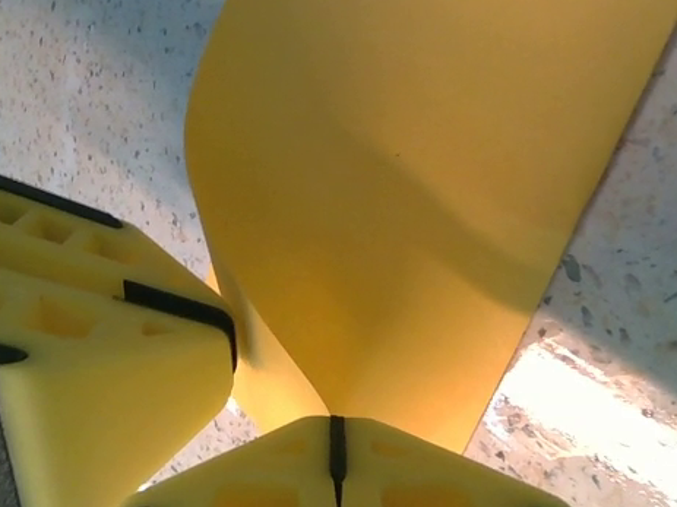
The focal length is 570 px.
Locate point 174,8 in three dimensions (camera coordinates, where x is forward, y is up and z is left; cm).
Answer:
(17.1, 7.5, 5.0)

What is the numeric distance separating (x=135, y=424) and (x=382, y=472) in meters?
0.040

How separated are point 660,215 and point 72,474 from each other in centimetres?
10.1

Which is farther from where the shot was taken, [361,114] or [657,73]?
[361,114]

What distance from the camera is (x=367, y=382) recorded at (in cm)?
14.4

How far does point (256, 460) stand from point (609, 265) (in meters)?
0.071

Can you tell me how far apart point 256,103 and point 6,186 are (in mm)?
64

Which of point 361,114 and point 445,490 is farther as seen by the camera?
point 361,114

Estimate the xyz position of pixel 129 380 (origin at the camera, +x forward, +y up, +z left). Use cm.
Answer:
(8.5, -1.9, 3.1)

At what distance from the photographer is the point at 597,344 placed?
0.356 feet

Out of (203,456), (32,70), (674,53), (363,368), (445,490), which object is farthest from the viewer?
(32,70)

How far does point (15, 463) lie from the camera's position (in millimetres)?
76

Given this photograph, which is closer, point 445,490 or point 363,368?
point 445,490

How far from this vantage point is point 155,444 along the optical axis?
3.68 inches

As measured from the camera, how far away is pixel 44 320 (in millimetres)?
90

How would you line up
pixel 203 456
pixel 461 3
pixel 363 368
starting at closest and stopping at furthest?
pixel 461 3
pixel 363 368
pixel 203 456

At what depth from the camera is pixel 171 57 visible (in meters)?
0.176

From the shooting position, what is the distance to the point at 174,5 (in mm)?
170

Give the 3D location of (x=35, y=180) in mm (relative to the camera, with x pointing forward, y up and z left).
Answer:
(258, 34, 139)

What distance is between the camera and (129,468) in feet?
0.295

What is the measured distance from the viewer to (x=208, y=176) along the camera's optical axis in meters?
0.169

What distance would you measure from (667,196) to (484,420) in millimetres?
61

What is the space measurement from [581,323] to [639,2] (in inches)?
2.26
